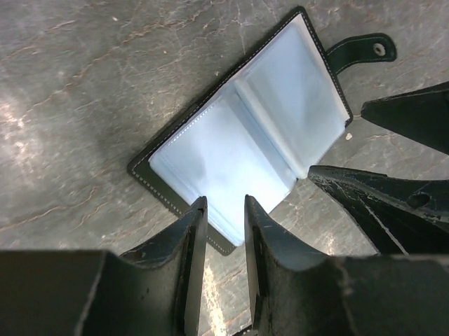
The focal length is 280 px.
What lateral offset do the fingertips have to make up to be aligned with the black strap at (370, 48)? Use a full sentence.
Centering the tool tip on the black strap at (370, 48) calls for a sideways translation of 9.8 centimeters to the right.

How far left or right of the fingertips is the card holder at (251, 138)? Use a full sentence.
Centering the tool tip on the card holder at (251, 138) calls for a sideways translation of 1.8 centimeters to the right.

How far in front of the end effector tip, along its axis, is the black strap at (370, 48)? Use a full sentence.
The approach depth from the fingertips to the black strap at (370, 48) is about 9.9 centimeters.

